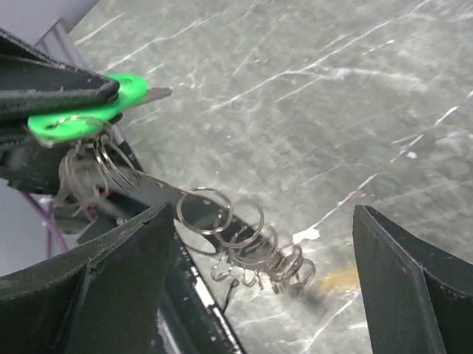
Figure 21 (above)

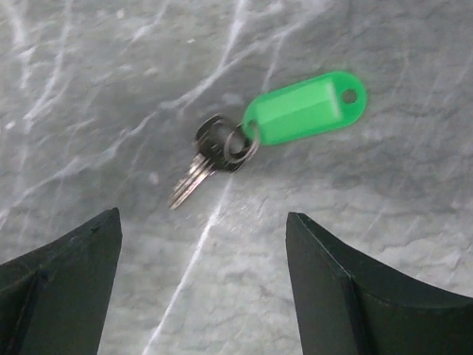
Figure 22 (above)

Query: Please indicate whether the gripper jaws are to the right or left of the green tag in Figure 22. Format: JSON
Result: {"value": "left"}
